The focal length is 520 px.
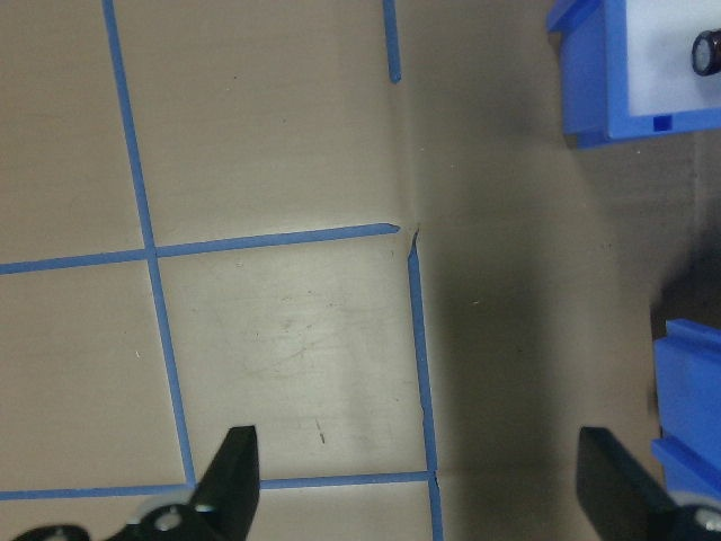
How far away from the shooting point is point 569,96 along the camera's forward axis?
1.345ft

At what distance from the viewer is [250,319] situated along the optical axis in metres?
0.486

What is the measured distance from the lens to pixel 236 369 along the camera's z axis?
49.6 centimetres

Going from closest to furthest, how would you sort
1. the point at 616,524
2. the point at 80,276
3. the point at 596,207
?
1. the point at 616,524
2. the point at 596,207
3. the point at 80,276

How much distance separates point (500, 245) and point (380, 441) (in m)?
0.215

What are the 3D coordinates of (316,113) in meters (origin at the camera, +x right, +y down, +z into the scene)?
(-0.043, -0.136, 0.450)

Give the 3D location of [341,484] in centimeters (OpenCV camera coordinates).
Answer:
(-2.3, 20.7, 50.5)

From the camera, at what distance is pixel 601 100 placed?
346 mm

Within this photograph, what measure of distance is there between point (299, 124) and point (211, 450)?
32.3 cm

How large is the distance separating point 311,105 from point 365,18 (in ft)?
0.273

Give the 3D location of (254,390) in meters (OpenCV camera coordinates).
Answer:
(-0.106, 0.114, 0.498)

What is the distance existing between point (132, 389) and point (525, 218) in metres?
0.404

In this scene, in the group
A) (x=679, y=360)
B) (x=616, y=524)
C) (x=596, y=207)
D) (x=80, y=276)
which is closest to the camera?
(x=616, y=524)

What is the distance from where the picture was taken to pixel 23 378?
519 millimetres

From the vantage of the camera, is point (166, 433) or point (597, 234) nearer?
point (597, 234)

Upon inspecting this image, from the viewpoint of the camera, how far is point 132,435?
1.700 feet

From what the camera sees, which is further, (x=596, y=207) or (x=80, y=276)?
(x=80, y=276)

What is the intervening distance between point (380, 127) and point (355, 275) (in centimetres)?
13.1

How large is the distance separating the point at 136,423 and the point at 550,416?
0.397 metres

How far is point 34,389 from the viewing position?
520 mm

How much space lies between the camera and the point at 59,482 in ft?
1.756

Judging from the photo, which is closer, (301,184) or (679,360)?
(679,360)

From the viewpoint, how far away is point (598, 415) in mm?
470
